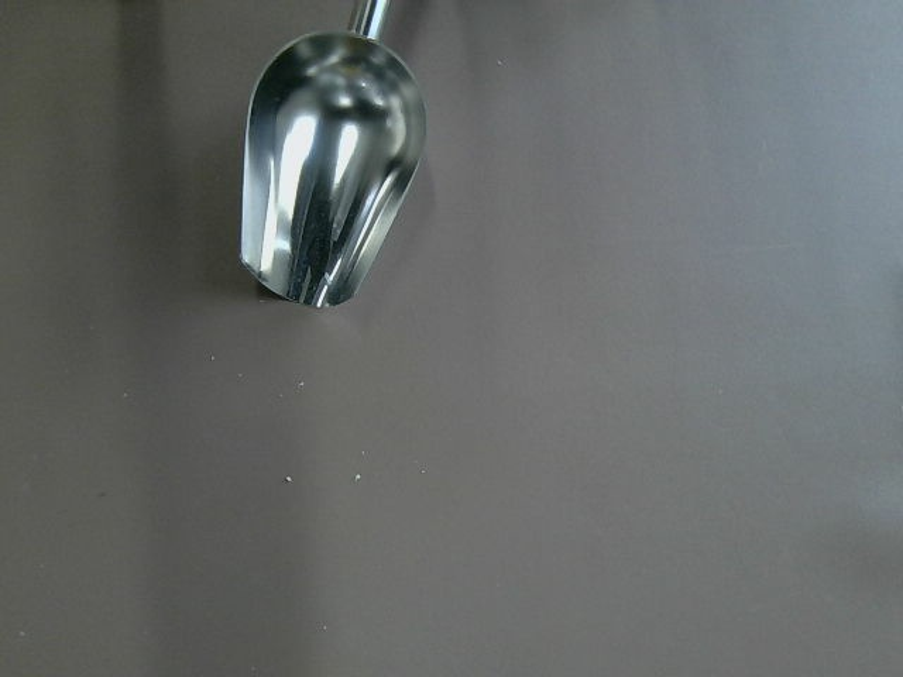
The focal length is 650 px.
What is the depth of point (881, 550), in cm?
39.1
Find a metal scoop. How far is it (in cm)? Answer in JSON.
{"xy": [333, 182], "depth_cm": 36.5}
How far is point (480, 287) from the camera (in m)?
0.389
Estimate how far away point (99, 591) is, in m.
0.369
